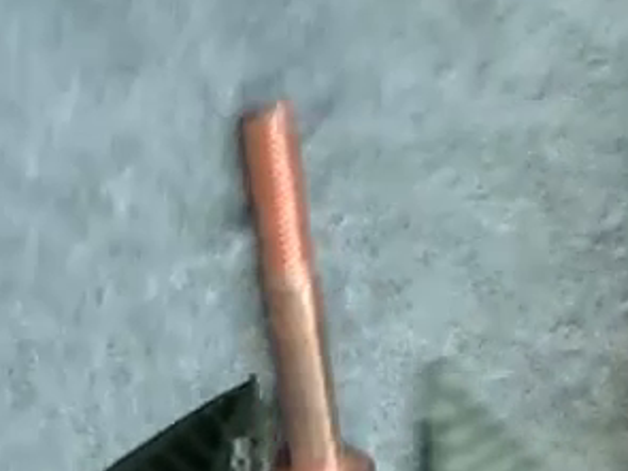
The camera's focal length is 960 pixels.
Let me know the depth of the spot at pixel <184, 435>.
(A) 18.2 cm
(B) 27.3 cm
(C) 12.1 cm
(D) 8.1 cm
(C) 12.1 cm

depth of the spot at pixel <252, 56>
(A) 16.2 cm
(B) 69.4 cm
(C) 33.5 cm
(A) 16.2 cm

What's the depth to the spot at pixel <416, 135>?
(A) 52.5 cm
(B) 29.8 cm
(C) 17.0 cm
(C) 17.0 cm

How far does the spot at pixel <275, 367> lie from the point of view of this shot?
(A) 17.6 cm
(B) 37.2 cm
(A) 17.6 cm

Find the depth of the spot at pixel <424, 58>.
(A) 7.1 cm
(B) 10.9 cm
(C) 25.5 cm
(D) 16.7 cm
(D) 16.7 cm

